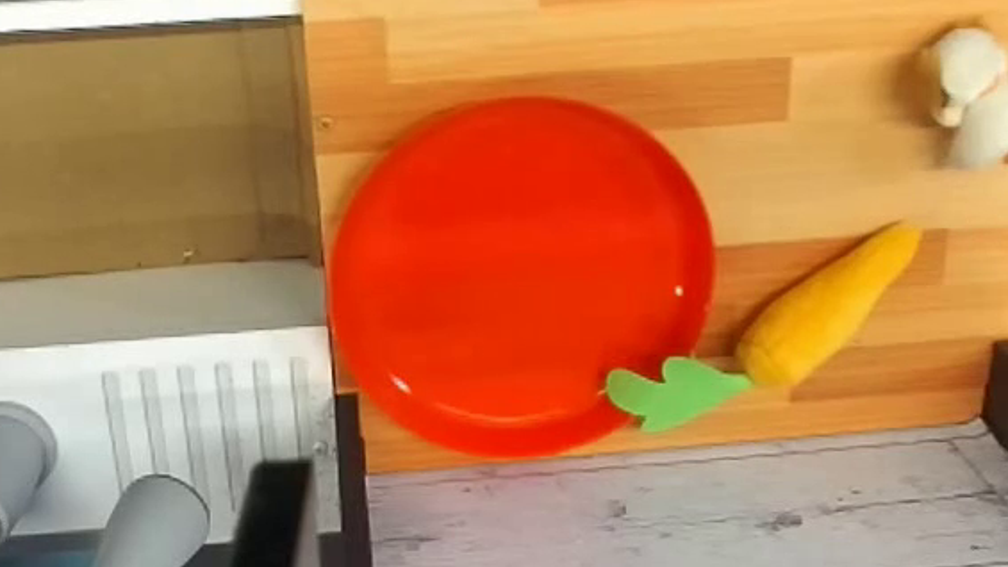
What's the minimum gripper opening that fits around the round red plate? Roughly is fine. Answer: 7 inches
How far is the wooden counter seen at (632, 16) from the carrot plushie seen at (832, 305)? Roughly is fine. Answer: 7 inches
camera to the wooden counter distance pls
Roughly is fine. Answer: 23 inches
